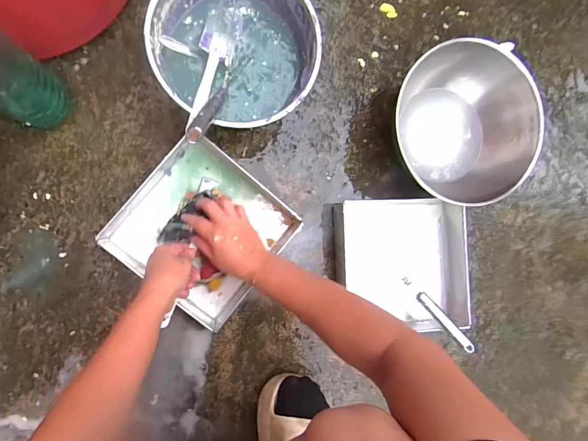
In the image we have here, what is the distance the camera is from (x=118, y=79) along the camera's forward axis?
49.6 cm

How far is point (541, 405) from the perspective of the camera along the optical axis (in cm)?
65.4

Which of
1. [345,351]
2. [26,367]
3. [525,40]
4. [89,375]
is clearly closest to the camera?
[89,375]

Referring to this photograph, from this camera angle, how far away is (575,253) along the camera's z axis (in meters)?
0.674

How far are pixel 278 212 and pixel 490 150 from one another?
0.362 meters

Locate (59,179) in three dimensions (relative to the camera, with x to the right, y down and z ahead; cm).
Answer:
(-34.1, -5.9, 47.6)

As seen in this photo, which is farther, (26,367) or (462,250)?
(462,250)

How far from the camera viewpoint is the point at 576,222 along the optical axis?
671 mm

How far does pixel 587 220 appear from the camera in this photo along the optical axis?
0.685 metres

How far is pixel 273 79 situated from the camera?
48.4cm

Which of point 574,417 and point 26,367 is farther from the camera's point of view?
point 574,417

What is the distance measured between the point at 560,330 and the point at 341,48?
0.639 metres

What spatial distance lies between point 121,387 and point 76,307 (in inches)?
9.65

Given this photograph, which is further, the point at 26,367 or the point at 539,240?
the point at 539,240

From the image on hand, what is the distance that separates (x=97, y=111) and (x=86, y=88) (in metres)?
0.036

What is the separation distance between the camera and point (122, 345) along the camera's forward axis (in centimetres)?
32.2

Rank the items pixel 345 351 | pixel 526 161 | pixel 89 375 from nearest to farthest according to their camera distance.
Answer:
pixel 89 375
pixel 345 351
pixel 526 161

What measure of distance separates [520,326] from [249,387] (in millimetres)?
496

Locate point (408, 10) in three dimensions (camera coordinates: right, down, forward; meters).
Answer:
(0.193, -0.356, 0.596)

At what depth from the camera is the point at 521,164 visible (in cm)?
55.5

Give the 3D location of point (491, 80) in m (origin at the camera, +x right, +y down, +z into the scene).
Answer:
(0.284, -0.203, 0.515)

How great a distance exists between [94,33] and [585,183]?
2.858ft

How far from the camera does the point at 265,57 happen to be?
1.586 feet
